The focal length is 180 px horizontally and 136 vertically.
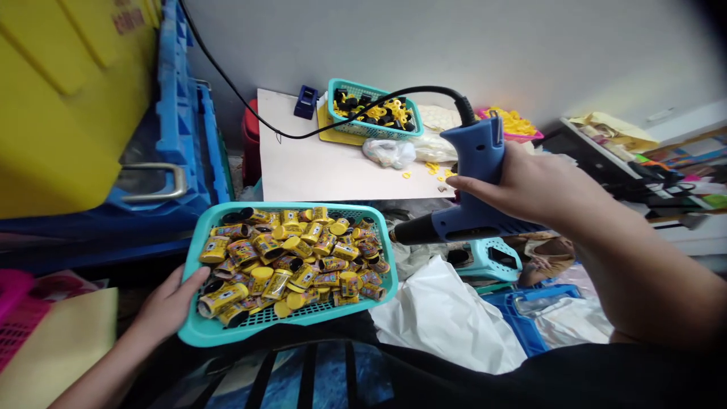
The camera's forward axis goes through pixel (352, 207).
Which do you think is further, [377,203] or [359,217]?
[377,203]

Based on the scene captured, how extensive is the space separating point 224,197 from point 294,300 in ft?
1.057

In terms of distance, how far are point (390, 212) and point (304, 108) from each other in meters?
0.628

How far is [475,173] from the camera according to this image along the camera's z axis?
0.632 feet

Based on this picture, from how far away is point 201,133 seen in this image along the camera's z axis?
468mm

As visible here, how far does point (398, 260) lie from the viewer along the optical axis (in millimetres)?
572

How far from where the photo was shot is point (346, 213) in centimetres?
42.9

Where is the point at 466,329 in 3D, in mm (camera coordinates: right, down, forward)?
(322, 460, 504)

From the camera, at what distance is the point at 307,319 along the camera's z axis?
11.19 inches

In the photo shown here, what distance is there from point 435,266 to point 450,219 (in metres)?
0.522

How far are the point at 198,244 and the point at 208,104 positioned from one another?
555 millimetres

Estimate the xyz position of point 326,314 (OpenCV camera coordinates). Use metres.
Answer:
(-0.045, 0.241, 0.299)

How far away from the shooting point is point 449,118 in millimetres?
831

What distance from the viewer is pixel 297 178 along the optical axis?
0.528m

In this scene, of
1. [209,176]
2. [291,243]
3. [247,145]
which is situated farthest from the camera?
[247,145]

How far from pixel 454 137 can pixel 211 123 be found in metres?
0.609

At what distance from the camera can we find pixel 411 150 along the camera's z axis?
26.13 inches

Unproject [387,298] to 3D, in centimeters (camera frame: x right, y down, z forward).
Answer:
(6.8, 24.2, 35.2)

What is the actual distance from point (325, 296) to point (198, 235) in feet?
0.831

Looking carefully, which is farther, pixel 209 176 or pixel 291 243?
pixel 209 176

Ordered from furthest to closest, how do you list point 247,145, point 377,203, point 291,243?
point 377,203, point 247,145, point 291,243

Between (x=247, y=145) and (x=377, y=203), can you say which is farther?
(x=377, y=203)

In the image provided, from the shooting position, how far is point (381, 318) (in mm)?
563
